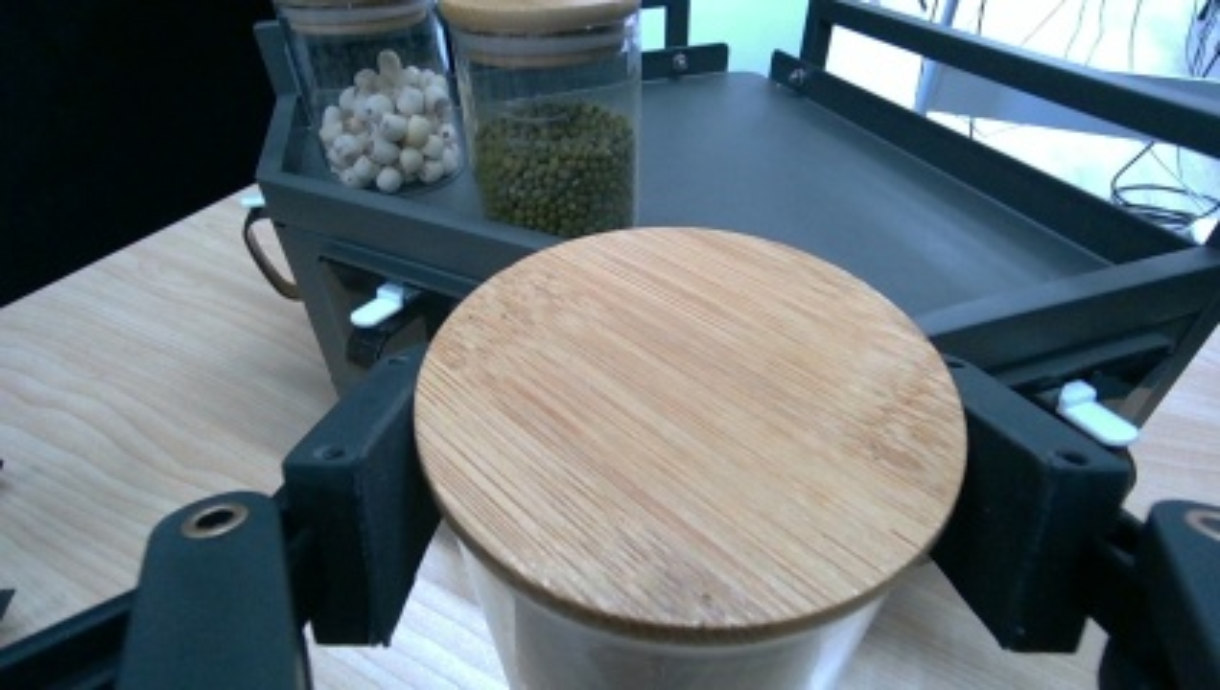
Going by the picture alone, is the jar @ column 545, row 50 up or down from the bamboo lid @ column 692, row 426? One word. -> Up
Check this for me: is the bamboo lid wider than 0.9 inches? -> Yes
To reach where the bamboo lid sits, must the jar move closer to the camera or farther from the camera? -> Closer
